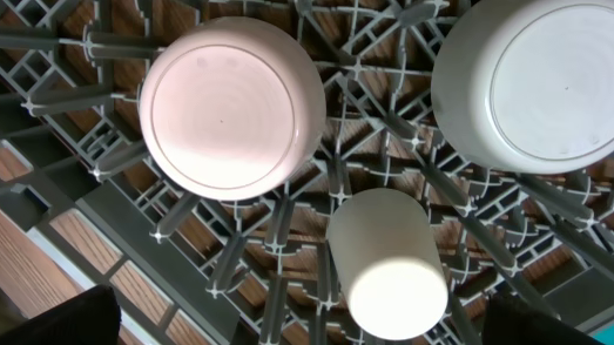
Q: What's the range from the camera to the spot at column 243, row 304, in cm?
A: Around 34.0 centimeters.
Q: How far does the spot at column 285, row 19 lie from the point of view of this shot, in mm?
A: I'd estimate 269 millimeters.
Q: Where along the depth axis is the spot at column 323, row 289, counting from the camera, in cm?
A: 27.0 centimeters.
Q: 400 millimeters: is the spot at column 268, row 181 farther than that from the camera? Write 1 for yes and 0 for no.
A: 0
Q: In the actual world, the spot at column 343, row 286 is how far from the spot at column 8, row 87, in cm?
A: 29.3 centimeters
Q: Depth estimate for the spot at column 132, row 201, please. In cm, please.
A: It's 30.9 centimeters away.
